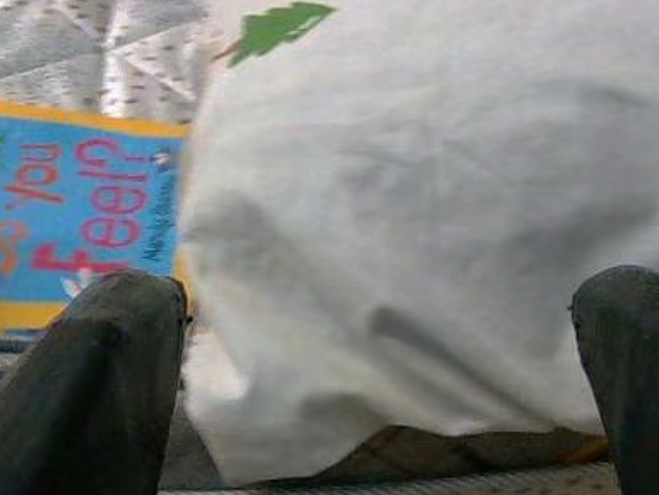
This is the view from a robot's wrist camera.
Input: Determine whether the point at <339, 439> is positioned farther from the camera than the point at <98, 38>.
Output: no
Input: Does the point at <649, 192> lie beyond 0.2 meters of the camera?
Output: yes
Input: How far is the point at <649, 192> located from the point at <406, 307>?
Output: 0.098 meters
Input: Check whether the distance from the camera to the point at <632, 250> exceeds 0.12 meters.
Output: yes
